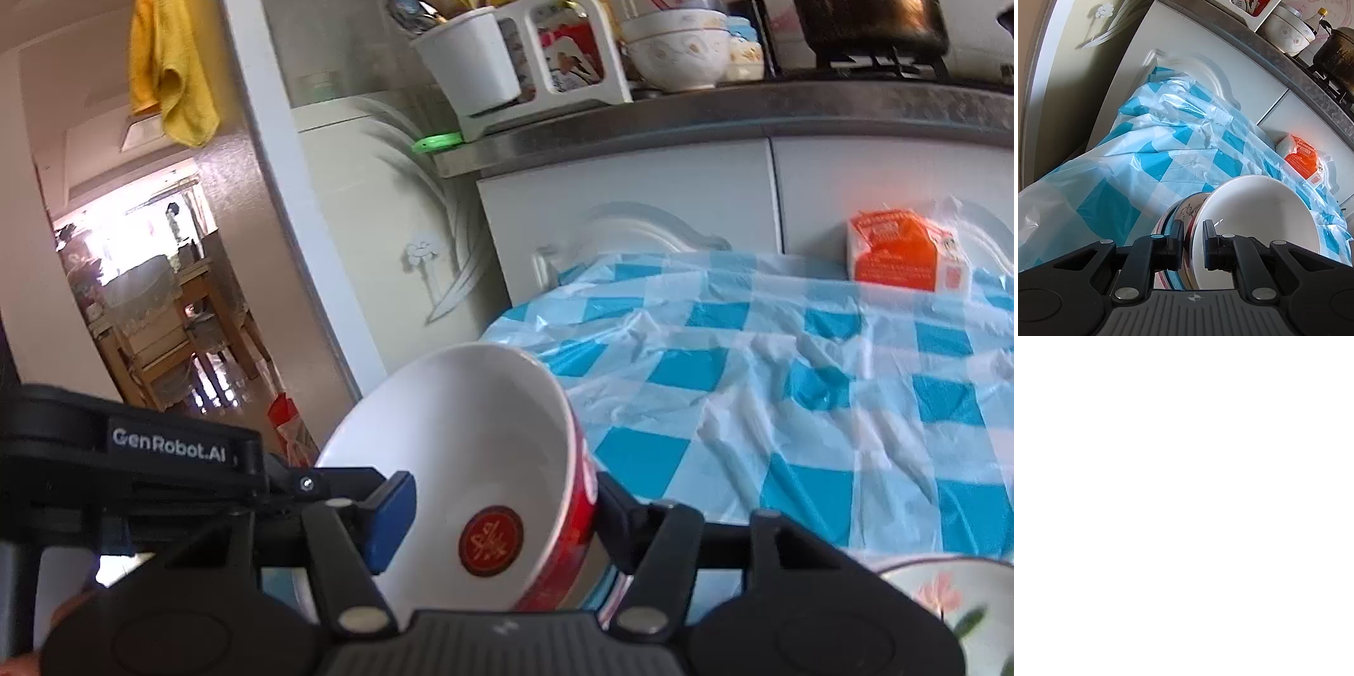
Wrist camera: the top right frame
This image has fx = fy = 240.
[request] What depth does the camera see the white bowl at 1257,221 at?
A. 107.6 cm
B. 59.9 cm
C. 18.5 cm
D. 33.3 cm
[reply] C. 18.5 cm
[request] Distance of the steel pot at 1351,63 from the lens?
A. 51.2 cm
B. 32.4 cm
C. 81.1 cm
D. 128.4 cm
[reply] A. 51.2 cm
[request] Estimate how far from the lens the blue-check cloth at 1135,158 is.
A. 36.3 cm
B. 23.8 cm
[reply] B. 23.8 cm
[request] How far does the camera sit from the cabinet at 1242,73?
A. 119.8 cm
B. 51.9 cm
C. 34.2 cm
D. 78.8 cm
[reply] B. 51.9 cm
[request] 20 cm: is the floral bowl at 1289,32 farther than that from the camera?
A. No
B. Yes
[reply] B. Yes
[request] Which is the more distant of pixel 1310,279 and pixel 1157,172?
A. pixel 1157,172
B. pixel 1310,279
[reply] A. pixel 1157,172
